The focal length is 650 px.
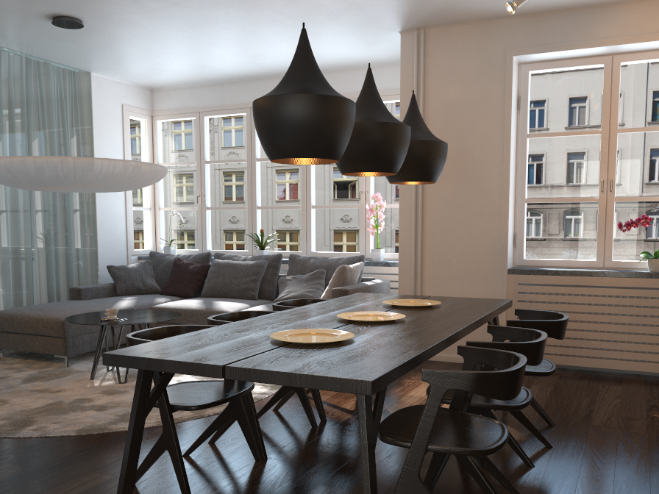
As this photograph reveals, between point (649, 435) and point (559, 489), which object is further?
point (649, 435)

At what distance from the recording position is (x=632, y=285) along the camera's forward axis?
4.88 metres

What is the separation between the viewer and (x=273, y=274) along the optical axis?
259 inches

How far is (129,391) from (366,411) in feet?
9.40

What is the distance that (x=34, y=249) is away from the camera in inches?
253

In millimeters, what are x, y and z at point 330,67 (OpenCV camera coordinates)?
(13, -1842, 6851)

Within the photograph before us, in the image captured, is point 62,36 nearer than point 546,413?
No

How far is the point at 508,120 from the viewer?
524cm

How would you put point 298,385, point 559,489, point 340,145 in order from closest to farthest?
point 298,385 < point 340,145 < point 559,489

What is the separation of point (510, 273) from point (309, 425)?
237 cm

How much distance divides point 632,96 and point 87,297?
5299 cm

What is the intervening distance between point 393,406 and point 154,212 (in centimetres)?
487

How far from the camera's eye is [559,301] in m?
5.10

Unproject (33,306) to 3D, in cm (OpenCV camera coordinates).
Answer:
(-266, 54, 586)

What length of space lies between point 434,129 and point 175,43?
2.45m

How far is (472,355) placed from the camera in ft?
8.44

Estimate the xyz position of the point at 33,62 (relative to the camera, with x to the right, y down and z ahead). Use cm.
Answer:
(-284, -177, 645)

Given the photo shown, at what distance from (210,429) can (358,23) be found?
3.59 m

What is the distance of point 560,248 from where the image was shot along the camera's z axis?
53.3 meters

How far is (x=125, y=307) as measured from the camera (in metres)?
5.97

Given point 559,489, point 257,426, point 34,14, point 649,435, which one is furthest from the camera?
point 34,14

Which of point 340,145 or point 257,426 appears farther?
point 257,426

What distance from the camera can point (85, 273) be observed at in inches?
276
